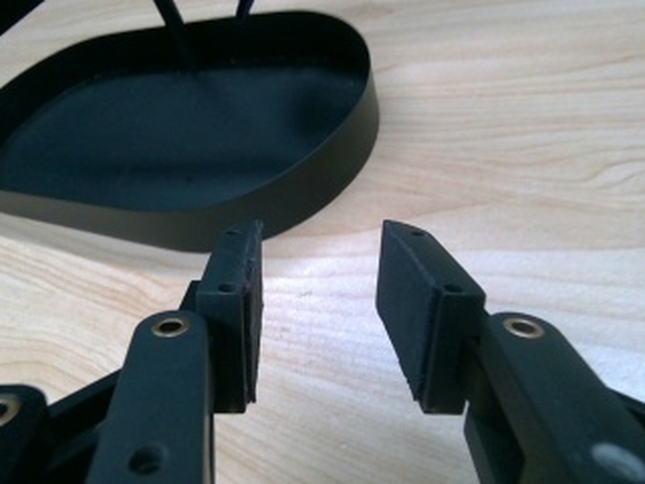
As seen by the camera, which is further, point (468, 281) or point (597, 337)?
point (597, 337)

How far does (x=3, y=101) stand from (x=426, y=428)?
366 millimetres

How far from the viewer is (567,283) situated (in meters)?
0.149

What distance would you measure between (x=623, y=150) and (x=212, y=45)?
23.8 centimetres

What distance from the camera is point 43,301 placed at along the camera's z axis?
203 mm

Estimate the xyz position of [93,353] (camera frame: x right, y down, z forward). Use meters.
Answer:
(-0.097, 0.047, 0.177)

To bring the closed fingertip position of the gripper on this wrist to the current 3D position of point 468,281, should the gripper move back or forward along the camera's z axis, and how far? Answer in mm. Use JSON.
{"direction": "back", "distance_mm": 31}

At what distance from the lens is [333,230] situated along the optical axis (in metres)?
0.186

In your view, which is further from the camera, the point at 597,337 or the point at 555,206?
the point at 555,206

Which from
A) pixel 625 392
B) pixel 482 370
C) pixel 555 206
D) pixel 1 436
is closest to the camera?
pixel 1 436

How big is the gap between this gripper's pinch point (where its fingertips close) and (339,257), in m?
0.065

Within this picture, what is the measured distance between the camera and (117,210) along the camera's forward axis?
7.31 inches

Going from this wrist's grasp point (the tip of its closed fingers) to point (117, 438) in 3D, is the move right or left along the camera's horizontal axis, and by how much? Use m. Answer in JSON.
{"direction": "left", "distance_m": 0.023}

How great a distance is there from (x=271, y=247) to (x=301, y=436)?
0.262ft

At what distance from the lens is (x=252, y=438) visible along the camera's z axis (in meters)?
0.141

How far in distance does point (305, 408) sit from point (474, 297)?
8.6cm

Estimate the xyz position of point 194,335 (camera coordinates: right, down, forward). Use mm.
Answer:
(-20, 15, 68)

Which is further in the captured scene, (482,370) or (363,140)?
(363,140)

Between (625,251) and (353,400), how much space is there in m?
0.102

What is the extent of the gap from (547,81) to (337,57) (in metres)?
0.108

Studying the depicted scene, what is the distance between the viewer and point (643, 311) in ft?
0.456

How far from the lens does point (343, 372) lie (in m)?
0.148

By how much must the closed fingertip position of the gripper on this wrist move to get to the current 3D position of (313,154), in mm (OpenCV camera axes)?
(-3, -43, 59)

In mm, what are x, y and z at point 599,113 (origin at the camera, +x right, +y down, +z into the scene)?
(114, -53, 190)

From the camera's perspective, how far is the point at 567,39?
0.739 feet

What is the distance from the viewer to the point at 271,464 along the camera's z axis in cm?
13.4

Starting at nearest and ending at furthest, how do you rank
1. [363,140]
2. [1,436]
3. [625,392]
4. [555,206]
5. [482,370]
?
[1,436], [482,370], [625,392], [555,206], [363,140]
